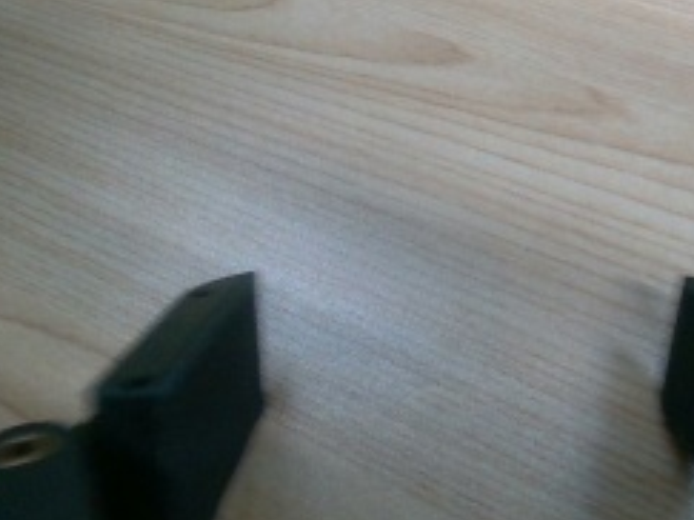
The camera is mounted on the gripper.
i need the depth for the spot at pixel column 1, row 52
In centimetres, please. 15.7
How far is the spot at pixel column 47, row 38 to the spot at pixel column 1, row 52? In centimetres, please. 1.1
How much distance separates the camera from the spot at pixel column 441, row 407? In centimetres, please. 10.3
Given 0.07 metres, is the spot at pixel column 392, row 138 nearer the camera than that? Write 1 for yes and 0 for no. 0
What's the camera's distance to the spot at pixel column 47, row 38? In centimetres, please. 15.8
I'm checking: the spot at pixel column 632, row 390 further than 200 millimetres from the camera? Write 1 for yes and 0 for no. 0
